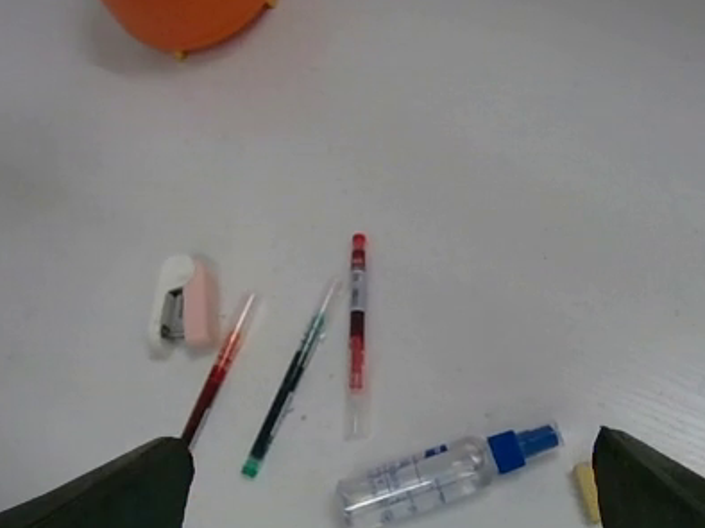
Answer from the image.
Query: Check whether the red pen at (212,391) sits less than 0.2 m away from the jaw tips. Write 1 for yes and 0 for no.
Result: 0
